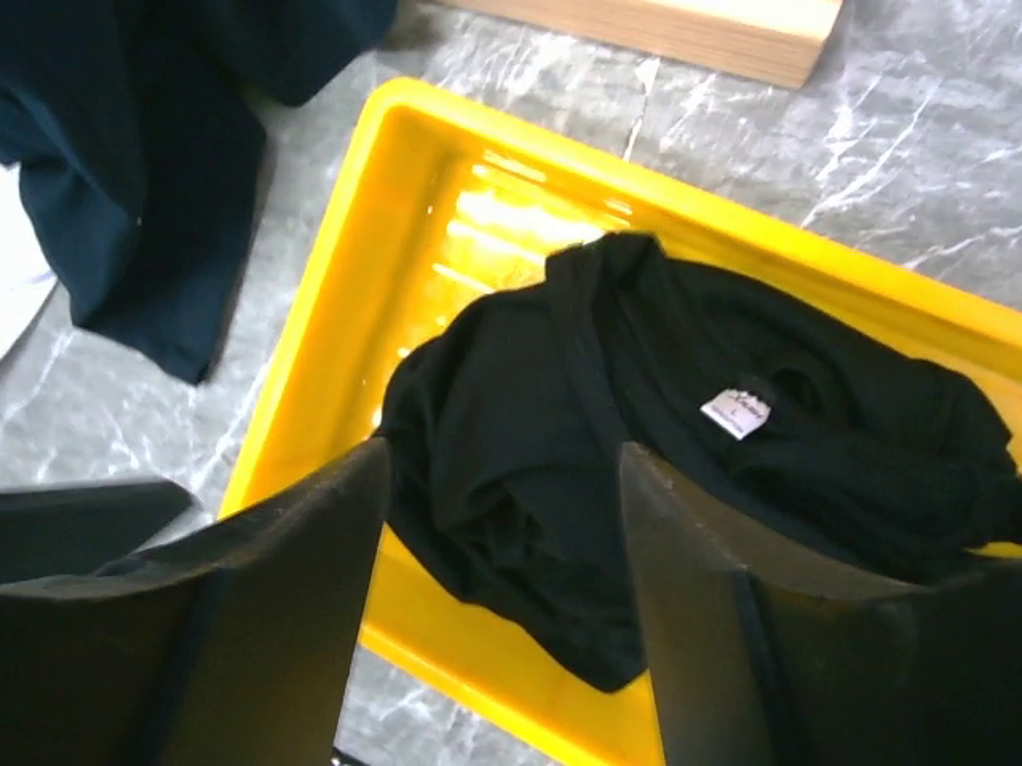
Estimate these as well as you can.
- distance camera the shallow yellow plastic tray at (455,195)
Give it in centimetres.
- Somewhere near 32.9 centimetres.
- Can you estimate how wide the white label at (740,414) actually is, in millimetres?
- About 21 millimetres.
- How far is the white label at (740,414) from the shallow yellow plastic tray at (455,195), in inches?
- They're about 7.2 inches apart.
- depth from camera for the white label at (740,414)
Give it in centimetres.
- The white label at (740,414) sits about 24.8 centimetres away.
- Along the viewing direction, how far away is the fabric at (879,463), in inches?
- Somewhere near 9.3 inches.
